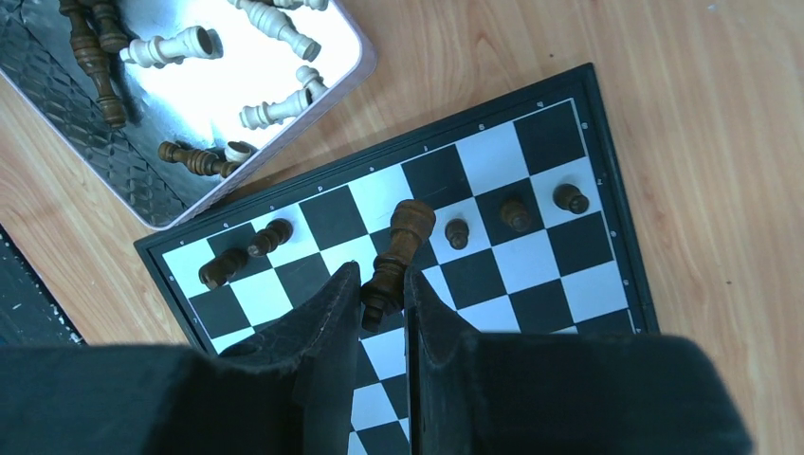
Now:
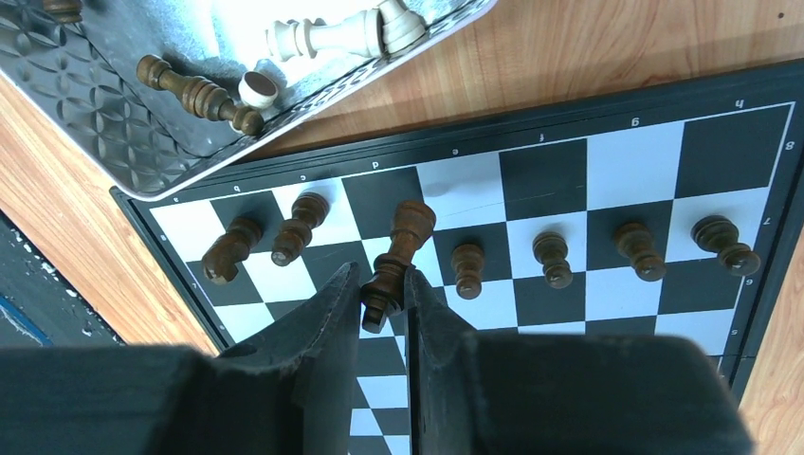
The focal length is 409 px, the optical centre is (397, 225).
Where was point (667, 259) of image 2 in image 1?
[546, 225]
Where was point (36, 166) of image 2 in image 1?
[79, 242]
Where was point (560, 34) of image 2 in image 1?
[425, 87]
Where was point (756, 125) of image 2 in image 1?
[557, 116]
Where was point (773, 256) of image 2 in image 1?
[617, 208]
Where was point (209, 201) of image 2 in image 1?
[206, 239]
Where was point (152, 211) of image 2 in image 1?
[164, 256]
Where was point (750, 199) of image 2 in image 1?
[580, 167]
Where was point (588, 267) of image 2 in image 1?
[491, 243]
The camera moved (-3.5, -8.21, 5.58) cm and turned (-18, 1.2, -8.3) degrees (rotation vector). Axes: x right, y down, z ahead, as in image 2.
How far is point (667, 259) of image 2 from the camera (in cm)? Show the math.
In image 1: (546, 225)
Lens distortion: small
Without the rotation = (546, 225) rotated by (18, -1.2, 8.3) degrees = (550, 115)
Parallax in y = 115 - 259 = -144 px
Pixels from centre = 115 - 225 = -110 px
Depth = (focal length * move down - pixels from centre * move ahead) / parallax = (409 * (-8.21) - (-110) * 5.58) / (-144) = (-3357.89 - (-613.8)) / (-144) = -2744.09 / (-144) = 19.1 cm
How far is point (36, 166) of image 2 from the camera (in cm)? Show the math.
In image 1: (79, 242)
Lens distortion: small
Without the rotation = (79, 242) rotated by (18, -1.2, 8.3) degrees = (57, 59)
Parallax in y = 59 - 166 = -107 px
Pixels from centre = 59 - 225 = -166 px
Depth = (focal length * move down - pixels from centre * move ahead) / parallax = (409 * (-8.21) - (-166) * 5.58) / (-107) = (-3357.89 - (-926.28)) / (-107) = -2431.61 / (-107) = 22.7 cm
